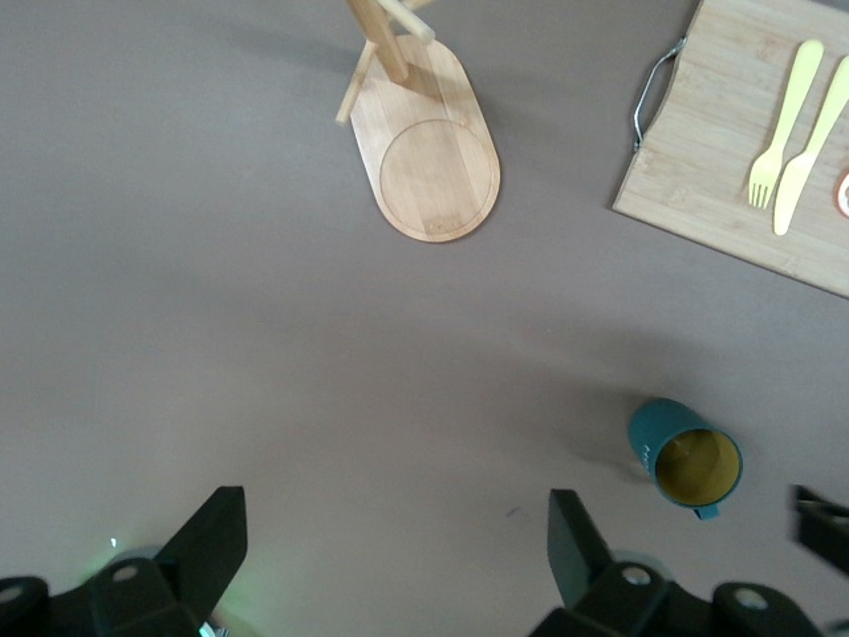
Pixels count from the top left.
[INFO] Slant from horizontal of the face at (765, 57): 0°
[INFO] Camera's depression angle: 80°
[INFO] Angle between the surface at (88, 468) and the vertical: 90°
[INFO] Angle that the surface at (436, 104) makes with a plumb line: 89°
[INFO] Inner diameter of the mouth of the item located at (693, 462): 7.6 centimetres
